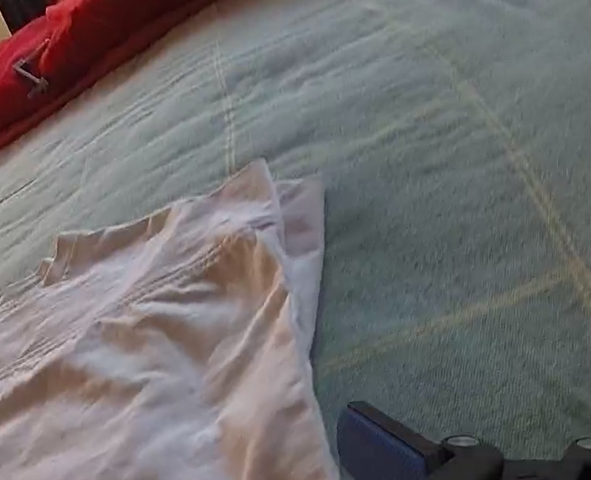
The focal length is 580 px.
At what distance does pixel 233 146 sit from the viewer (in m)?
0.414

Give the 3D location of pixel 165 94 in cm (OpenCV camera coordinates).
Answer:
(-12.9, -14.9, 58.1)

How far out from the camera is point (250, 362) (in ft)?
0.781

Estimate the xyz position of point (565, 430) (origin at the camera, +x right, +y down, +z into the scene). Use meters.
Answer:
(0.090, 0.058, 0.170)

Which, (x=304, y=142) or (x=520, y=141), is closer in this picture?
(x=520, y=141)

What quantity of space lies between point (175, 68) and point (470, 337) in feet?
1.715

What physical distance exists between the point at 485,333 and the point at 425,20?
11.94 inches

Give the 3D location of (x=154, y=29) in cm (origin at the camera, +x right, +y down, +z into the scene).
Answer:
(-19.3, -30.8, 80.6)

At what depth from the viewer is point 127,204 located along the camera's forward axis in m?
0.422

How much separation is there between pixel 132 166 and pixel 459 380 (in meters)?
0.352

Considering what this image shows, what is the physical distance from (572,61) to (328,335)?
21.7 cm

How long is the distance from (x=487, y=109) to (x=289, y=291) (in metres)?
0.159

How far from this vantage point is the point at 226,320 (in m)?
0.265

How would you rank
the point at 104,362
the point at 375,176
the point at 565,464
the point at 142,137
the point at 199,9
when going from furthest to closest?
1. the point at 199,9
2. the point at 142,137
3. the point at 375,176
4. the point at 104,362
5. the point at 565,464

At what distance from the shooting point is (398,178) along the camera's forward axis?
30.3cm

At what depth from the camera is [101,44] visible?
0.816 meters

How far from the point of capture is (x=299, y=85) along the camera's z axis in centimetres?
44.9

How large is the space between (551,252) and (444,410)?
7.9 cm

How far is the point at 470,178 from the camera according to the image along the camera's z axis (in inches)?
10.96

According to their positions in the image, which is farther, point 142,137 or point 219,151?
point 142,137

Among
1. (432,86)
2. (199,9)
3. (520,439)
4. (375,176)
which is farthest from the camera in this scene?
(199,9)

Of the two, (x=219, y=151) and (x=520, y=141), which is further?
(x=219, y=151)

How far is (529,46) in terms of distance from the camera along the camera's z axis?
1.119 feet
